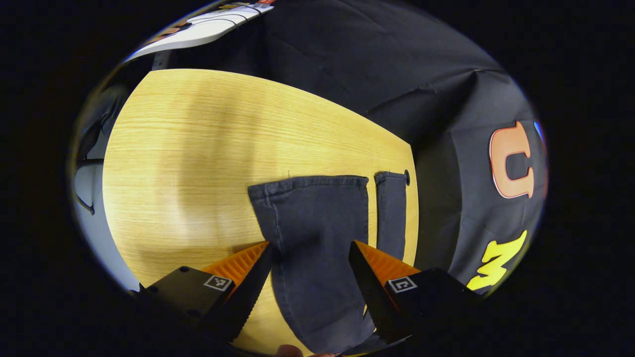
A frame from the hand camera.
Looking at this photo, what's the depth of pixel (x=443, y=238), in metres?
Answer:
about 0.447 metres
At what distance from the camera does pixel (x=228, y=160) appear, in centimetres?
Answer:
about 13.4 centimetres
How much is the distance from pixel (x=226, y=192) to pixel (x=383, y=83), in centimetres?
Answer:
about 70.4 centimetres
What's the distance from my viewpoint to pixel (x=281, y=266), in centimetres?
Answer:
about 14.7 centimetres
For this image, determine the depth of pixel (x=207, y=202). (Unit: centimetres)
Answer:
about 11.7 centimetres
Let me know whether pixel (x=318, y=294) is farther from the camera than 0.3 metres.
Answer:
no
